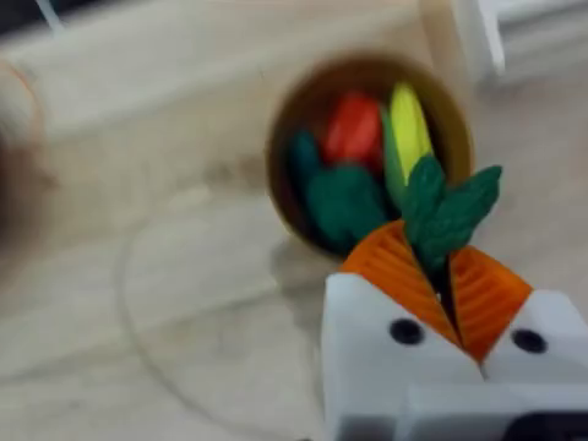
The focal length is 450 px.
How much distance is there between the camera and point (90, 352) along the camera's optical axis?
402 mm

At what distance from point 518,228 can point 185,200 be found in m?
0.294

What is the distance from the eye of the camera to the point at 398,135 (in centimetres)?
30.8

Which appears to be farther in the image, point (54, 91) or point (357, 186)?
point (54, 91)

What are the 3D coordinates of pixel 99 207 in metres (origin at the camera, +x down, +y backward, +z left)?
(-0.011, -0.405, 0.173)

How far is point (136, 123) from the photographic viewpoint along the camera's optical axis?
1.324ft

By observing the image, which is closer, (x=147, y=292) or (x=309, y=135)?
(x=309, y=135)

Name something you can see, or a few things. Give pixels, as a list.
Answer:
- vegetable [446,219]

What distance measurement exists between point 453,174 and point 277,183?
0.124 meters

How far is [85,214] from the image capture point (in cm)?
40.6

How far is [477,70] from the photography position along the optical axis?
368mm

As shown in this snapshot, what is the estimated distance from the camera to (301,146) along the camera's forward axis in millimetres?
337

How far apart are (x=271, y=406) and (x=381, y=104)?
26.9 centimetres

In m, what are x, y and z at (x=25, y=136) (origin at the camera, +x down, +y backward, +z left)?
(-0.075, -0.410, 0.240)

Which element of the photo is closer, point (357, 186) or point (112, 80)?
point (357, 186)

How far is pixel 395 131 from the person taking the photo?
309 mm

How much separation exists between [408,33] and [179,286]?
300mm

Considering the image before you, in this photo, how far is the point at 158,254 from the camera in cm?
40.1
